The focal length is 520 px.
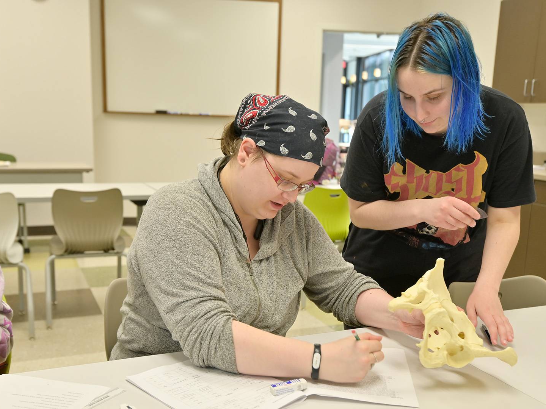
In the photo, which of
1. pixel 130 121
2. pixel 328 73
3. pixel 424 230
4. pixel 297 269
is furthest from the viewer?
pixel 328 73

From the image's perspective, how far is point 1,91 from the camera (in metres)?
5.31

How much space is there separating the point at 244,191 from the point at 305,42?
5468 mm

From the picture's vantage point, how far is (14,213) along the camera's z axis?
2.93 m

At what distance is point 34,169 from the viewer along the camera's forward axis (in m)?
4.40

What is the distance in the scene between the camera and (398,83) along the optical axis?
1396mm

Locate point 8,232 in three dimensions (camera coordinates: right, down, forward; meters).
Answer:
(-1.51, 0.16, 2.95)

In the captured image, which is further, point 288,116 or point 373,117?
point 373,117

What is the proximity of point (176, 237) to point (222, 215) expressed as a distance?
0.15 meters

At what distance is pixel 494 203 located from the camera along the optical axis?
1545 millimetres

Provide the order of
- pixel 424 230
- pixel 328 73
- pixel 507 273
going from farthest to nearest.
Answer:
pixel 328 73 → pixel 507 273 → pixel 424 230

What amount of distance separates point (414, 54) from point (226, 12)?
5090mm

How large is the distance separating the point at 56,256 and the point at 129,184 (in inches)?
43.0

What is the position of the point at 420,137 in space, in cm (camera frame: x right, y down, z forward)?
(44, -20, 154)

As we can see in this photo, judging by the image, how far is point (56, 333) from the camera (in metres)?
3.09

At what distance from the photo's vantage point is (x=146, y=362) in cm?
114

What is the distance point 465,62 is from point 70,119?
501 cm

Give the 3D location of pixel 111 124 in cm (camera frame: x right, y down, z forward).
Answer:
(-184, -92, 589)

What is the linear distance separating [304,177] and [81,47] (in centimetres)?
502

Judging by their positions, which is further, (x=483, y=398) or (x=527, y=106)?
(x=527, y=106)

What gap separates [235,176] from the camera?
1222mm

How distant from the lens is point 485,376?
1139 mm

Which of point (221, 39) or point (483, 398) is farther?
point (221, 39)
